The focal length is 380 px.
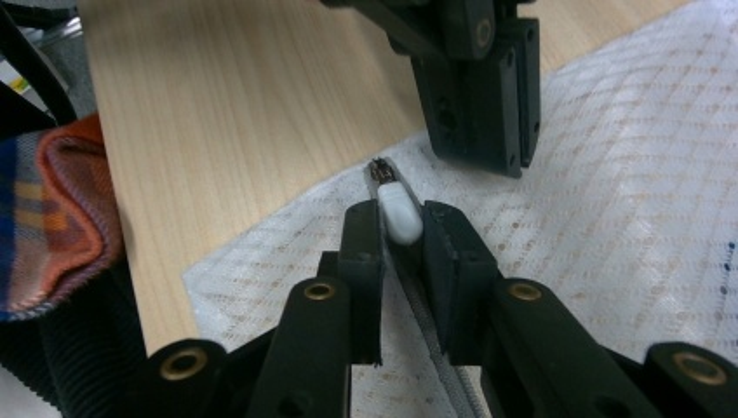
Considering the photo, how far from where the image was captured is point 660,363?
49mm

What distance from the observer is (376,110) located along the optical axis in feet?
0.434

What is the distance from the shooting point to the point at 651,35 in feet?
0.404

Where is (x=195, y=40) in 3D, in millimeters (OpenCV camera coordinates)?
(-70, -68, 153)

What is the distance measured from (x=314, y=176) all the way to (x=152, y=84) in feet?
0.268

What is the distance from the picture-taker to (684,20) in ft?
0.403

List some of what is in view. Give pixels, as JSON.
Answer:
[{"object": "zipper tape", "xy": [436, 347]}]

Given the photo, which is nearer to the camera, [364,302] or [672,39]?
[364,302]

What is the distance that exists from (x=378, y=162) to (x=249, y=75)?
6.5cm

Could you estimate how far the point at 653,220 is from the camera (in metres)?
0.108

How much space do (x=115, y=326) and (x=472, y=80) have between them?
0.151 m

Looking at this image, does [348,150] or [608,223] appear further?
[348,150]

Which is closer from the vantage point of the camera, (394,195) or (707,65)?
(394,195)

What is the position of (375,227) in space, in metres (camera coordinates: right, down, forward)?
(0.001, 0.004, 0.080)

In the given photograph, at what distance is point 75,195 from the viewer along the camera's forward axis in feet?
0.422

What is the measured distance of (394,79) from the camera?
13.4cm

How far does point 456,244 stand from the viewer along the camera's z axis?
0.071 m

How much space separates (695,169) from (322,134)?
4.54 inches
